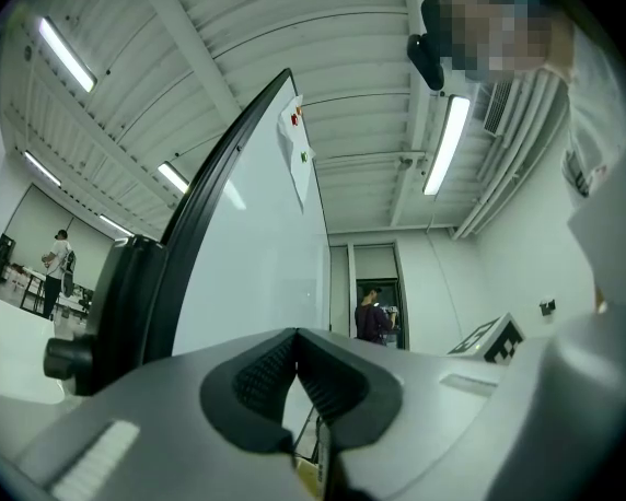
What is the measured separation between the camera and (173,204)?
171.2 centimetres

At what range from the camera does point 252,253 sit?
0.147 metres

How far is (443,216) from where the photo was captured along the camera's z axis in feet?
6.970

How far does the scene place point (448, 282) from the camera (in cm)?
188.5

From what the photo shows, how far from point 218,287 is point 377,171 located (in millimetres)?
1909

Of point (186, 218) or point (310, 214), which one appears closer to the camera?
point (186, 218)

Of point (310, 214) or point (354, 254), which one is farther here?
point (354, 254)

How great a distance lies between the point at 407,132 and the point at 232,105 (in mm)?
1468

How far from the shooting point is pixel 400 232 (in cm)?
234.6

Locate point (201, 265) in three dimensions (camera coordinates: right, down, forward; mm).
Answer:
(-66, 9, 86)

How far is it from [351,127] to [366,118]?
14.1 cm

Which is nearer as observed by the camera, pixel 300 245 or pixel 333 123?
pixel 300 245

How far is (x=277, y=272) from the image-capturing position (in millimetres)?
206

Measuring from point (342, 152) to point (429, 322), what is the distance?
2178 mm

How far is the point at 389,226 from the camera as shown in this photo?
87.68 inches

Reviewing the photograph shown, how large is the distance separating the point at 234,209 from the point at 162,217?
334.9cm

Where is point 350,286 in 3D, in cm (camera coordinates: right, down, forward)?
(51.4, 48.1, 219.7)

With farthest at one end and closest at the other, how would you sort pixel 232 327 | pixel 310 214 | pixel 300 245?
pixel 310 214 → pixel 300 245 → pixel 232 327

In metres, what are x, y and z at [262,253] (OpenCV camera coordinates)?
(-0.053, 0.003, 0.167)

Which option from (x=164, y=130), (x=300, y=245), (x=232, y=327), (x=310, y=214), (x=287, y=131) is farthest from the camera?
(x=164, y=130)

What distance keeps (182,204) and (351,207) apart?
221.8cm

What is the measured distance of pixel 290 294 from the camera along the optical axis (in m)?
0.263

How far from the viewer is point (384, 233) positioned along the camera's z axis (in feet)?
7.858
